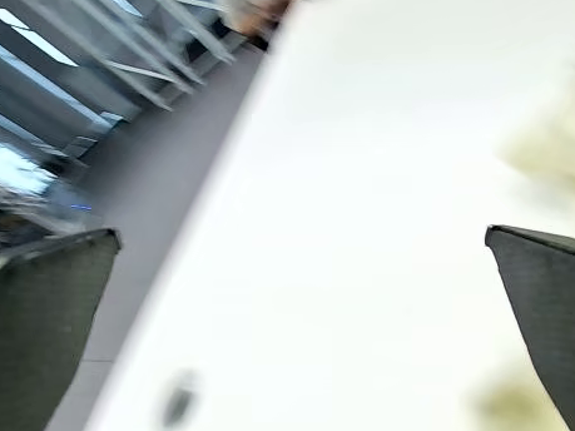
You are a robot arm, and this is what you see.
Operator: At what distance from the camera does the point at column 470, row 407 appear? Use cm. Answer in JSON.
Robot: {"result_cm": 17.3}
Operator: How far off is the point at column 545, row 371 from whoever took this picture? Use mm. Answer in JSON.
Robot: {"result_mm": 71}
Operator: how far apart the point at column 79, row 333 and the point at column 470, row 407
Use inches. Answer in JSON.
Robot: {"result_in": 6.8}
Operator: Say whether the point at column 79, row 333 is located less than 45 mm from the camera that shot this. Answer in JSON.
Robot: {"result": false}
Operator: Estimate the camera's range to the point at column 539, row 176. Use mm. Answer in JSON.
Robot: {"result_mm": 215}
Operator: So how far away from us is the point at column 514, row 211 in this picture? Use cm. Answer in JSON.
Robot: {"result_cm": 21.5}
